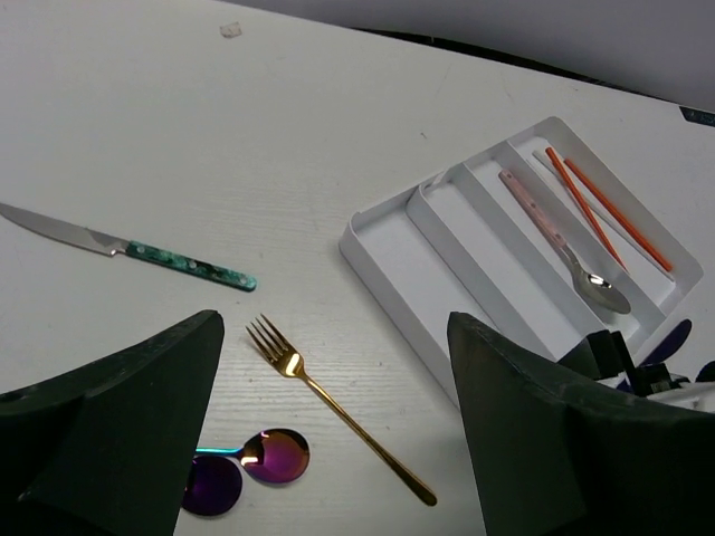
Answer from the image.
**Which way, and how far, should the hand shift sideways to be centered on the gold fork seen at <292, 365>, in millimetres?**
Left by 44 millimetres.

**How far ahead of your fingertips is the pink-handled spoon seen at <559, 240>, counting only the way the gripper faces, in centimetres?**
Around 27 centimetres.

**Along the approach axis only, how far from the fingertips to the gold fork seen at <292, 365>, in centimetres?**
Around 9 centimetres.

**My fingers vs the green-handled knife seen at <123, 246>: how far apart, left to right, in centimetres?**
Left by 19 centimetres.

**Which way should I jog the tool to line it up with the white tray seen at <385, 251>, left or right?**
Right.

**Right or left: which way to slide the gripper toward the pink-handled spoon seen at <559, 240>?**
Right.

